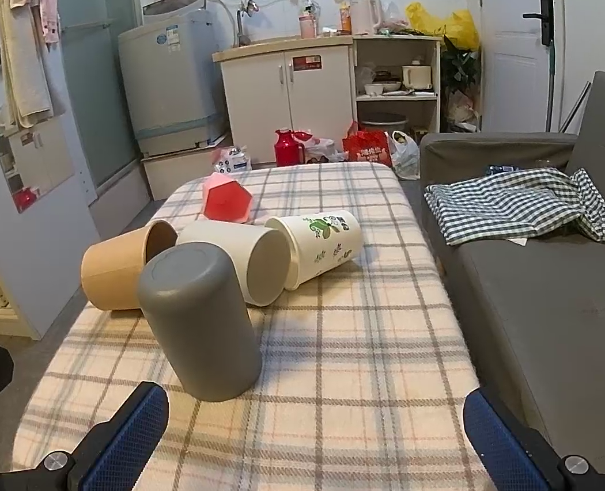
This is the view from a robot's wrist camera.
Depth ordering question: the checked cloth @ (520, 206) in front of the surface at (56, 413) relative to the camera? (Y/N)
N

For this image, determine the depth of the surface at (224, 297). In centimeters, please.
21.3 cm from the camera.

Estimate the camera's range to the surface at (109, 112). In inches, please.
I'd say 65.6 in.

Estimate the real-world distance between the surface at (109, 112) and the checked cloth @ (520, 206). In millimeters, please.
My estimate is 1947 mm.

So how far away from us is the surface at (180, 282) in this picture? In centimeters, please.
20.3 cm from the camera.

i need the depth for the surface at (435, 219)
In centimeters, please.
Maybe 91.1 cm.

